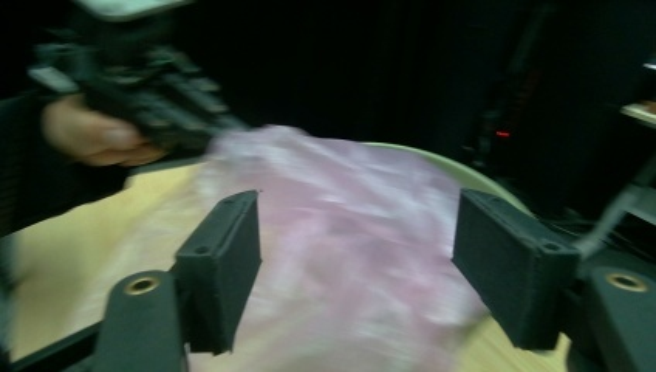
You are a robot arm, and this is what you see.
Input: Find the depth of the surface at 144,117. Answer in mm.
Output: 225 mm
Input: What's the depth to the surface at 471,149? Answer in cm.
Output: 188.5 cm
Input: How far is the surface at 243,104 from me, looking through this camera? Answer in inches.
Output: 59.4 in
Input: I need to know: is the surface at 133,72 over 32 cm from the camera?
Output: nope
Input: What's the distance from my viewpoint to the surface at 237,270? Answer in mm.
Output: 82 mm
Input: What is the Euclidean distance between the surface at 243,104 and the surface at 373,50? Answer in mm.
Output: 634 mm
